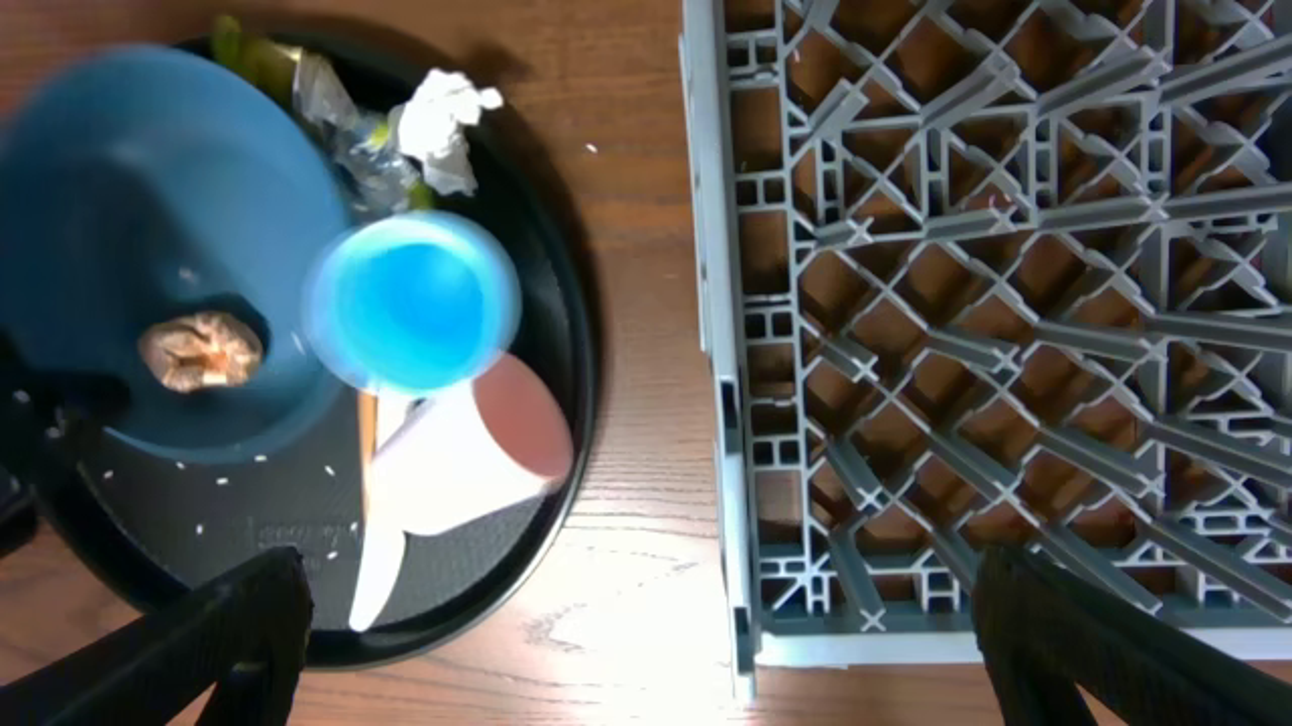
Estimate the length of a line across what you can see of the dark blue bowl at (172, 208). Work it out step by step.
Actual size ≈ 22.0 cm
Edge pixels: (174, 51), (174, 458)
Size in the image = 458 - 51 = 407 px
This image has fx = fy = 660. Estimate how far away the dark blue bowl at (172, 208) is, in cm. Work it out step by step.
Distance from the camera = focal length × actual size / size in the image = 660 × 22.0 / 407 = 35.7 cm
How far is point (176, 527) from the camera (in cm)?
40.5
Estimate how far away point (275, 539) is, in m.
0.399
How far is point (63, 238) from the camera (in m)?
0.365
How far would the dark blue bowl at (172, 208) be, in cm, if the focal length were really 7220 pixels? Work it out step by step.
Distance from the camera = focal length × actual size / size in the image = 7220 × 22.0 / 407 = 390.3 cm
